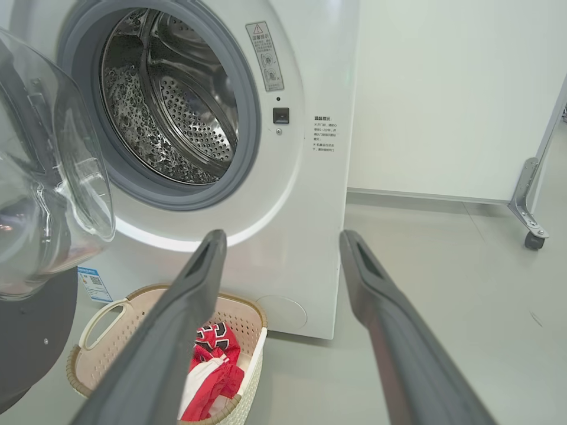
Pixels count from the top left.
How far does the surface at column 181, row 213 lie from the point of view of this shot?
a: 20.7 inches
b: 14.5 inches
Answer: a: 20.7 inches
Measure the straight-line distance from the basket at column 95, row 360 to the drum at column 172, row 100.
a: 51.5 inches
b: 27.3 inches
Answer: b: 27.3 inches
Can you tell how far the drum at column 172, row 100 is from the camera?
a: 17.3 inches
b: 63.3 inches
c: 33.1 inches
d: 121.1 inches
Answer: c: 33.1 inches
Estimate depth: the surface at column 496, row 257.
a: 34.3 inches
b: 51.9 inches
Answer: a: 34.3 inches
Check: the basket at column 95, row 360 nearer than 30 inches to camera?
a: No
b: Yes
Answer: b: Yes
